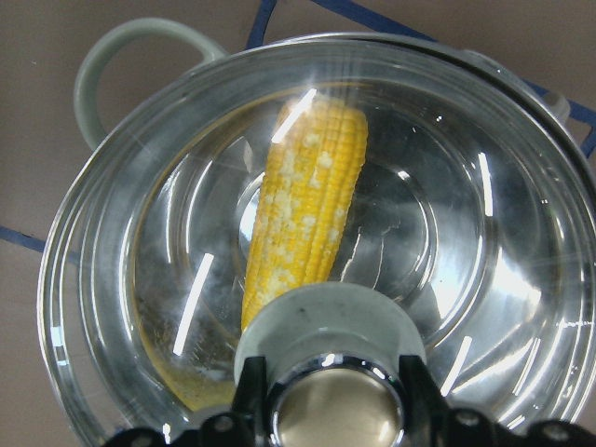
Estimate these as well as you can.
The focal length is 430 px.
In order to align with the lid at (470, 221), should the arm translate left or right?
right

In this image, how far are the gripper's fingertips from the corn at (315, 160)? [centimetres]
10.6 cm

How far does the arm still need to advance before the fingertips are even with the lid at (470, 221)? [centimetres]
10.9 cm

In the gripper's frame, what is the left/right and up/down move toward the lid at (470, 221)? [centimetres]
9.1 cm right and 4.7 cm up

